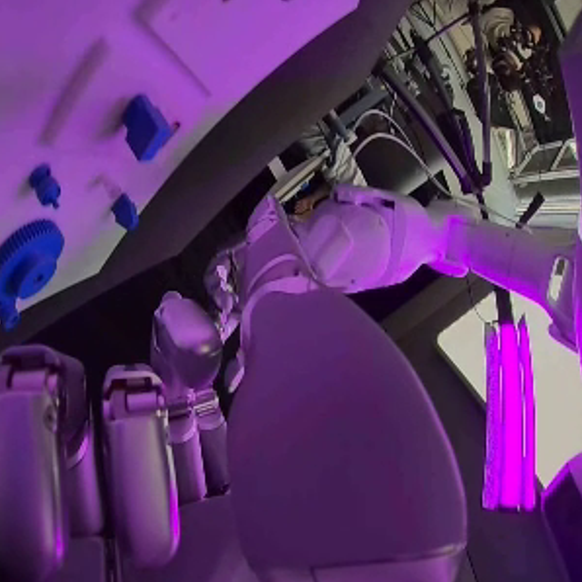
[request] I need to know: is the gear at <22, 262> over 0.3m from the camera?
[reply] no
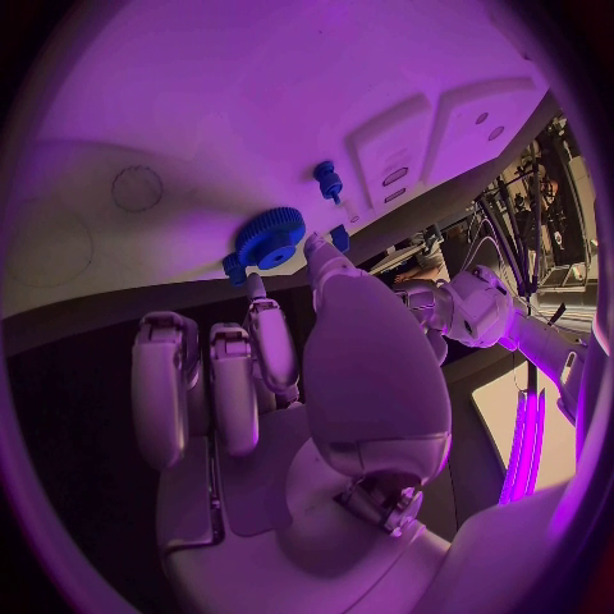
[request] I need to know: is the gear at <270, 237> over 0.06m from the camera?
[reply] yes
